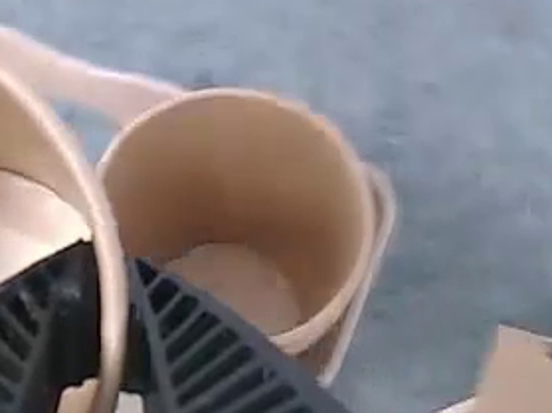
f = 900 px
- Verify: the point at 501,210 has smaller depth from the camera than the point at 133,344.
(1) No (2) Yes
- (1)
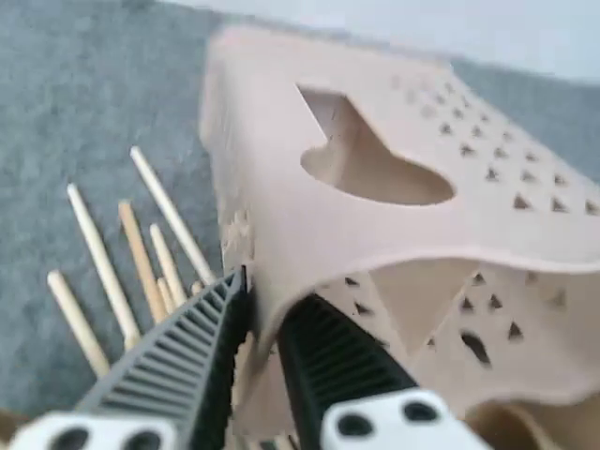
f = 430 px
- Verify: the point at 217,361 has smaller depth from the camera than the point at 89,39.
(1) No (2) Yes
- (2)
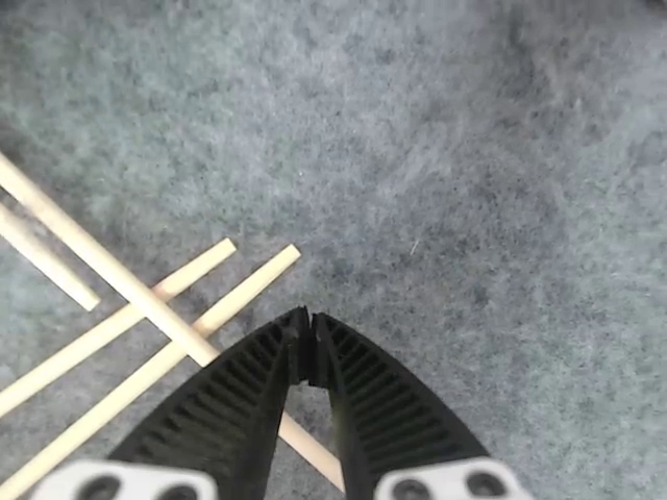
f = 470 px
- Verify: the point at 374,441 has smaller depth from the camera than the point at 274,250.
(1) Yes (2) No
- (1)
